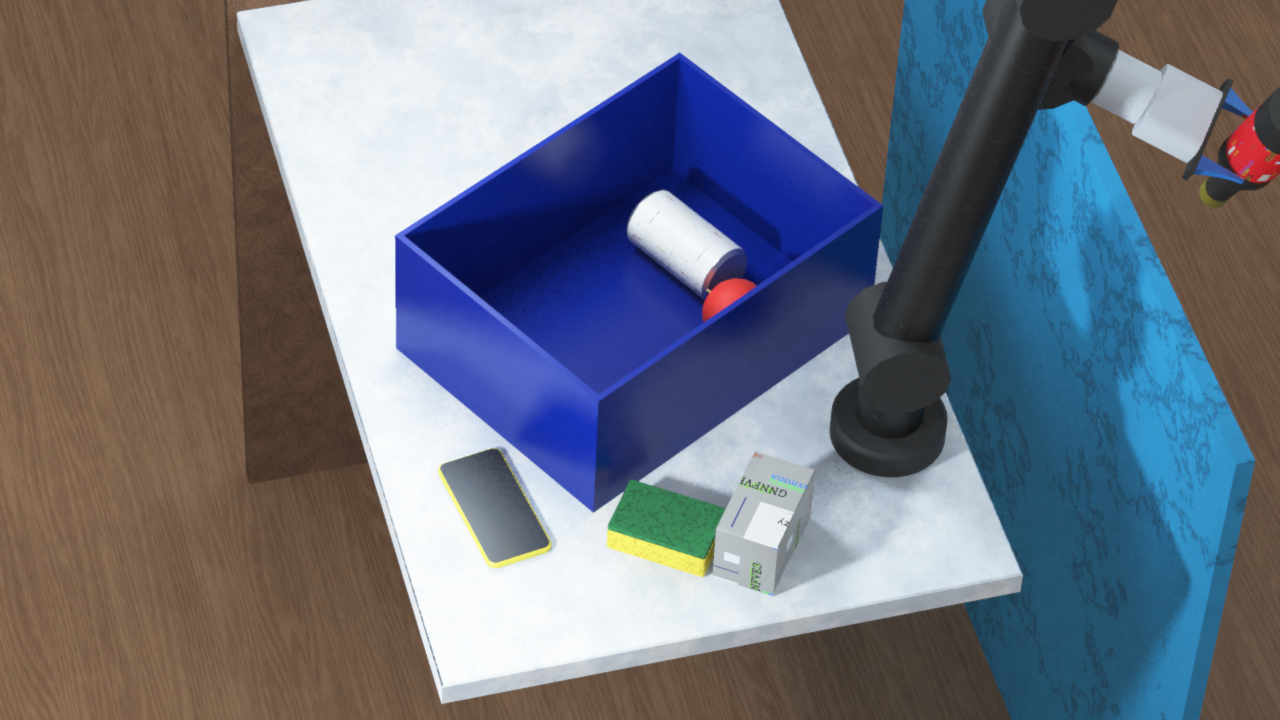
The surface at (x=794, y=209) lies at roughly 4.6 metres from the camera.
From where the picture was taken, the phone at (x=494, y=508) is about 4.4 metres away.
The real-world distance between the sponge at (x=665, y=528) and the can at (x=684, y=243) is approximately 0.4 metres.
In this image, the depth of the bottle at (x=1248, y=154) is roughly 4.2 metres.
